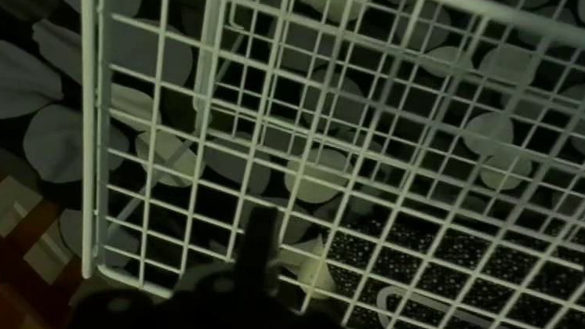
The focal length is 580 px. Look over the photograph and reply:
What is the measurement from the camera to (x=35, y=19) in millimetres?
667

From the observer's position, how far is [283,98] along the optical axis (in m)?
0.668

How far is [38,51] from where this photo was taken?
68.4cm

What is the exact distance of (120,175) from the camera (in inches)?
30.41

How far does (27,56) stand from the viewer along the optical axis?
0.690 m

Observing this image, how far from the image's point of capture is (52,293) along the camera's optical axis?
2.852 ft

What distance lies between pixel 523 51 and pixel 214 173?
1.370 ft

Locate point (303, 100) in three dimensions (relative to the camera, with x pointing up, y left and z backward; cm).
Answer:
(7.2, -1.3, -64.7)

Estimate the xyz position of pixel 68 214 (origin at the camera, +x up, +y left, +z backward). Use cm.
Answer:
(-6.6, 29.6, -78.0)

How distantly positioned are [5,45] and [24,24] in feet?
0.124

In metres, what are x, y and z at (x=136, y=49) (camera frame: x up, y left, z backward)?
(0.131, 0.177, -0.666)

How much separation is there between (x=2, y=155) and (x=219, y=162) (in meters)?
0.268

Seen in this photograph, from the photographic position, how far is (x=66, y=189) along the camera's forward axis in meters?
0.742

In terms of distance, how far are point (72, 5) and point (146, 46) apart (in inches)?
3.50

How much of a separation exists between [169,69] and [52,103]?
153 millimetres

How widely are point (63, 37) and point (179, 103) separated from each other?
14.8 cm

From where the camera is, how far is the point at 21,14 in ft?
2.193

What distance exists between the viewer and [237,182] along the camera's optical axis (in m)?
0.764
